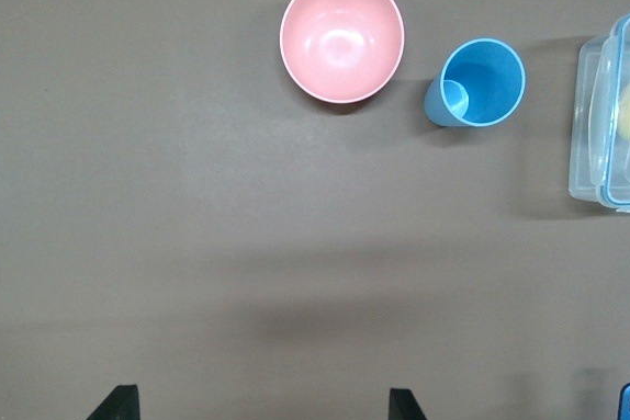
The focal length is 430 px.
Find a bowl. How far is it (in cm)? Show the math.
Location: (342, 33)
Edges: (280, 40), (403, 40)
Size in the image = 403 - 280 = 123 px
Real size ≈ 13.4 cm
Depth = focal length · real size / size in the image = 430 · 13.4 / 123 = 46.8 cm
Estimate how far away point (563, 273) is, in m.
0.542
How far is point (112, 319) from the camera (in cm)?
55.6
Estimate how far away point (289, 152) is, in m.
0.525
